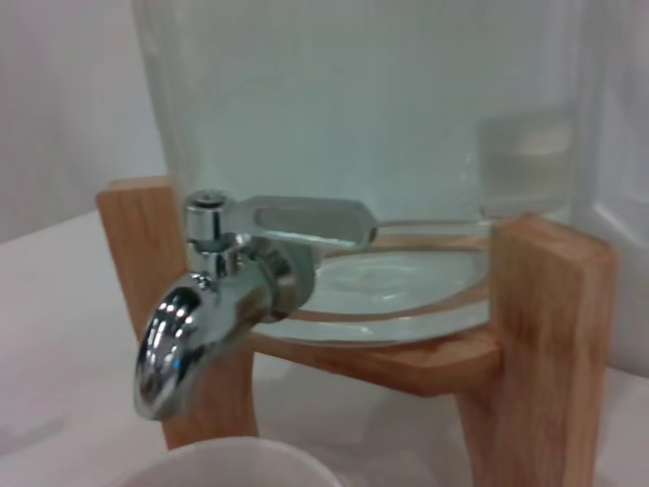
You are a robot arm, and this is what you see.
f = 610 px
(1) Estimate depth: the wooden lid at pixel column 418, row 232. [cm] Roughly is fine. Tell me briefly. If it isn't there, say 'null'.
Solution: null
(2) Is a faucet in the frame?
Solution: yes
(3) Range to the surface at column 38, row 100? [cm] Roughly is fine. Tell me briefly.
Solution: 71 cm or so.
